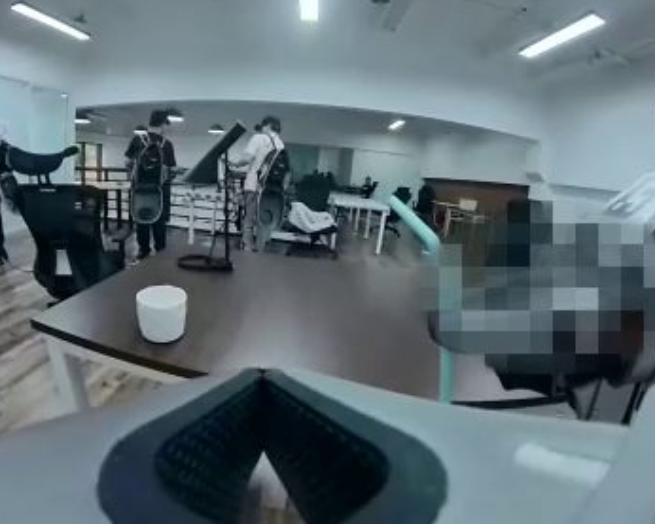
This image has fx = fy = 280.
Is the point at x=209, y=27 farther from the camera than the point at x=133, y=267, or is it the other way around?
The point at x=209, y=27.
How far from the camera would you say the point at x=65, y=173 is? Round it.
320 cm.
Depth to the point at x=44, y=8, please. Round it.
168 cm.
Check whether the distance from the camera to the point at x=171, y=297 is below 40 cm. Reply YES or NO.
NO.
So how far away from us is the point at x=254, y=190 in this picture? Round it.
273 cm.
